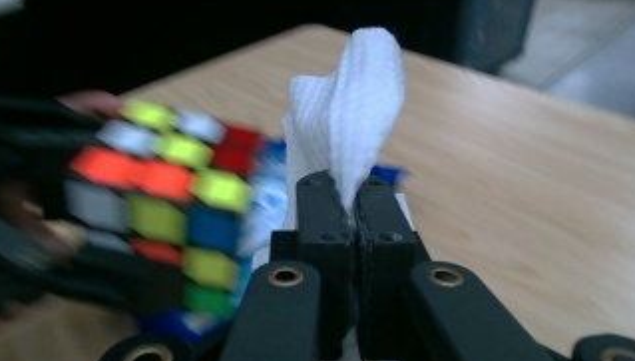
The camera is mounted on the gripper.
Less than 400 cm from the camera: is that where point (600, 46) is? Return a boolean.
true
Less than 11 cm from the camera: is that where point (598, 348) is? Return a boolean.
true
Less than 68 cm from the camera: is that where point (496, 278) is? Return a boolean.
true
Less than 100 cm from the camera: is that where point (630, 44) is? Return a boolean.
false
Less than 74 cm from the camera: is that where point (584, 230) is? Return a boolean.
true
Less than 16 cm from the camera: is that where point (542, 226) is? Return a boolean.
false
